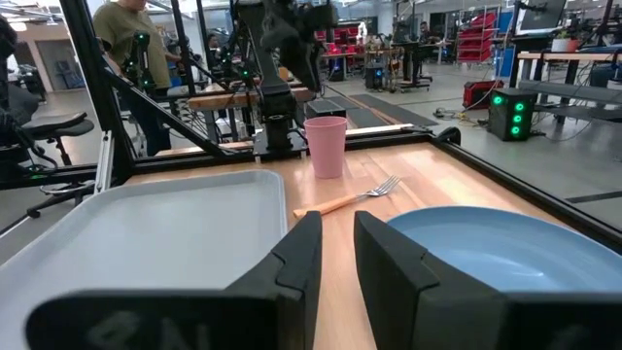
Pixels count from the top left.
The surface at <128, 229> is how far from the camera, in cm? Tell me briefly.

Estimated at 48.0 centimetres.

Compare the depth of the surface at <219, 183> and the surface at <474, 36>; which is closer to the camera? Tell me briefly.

The surface at <219, 183> is closer.

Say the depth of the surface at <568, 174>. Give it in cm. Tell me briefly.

About 235.1 centimetres.

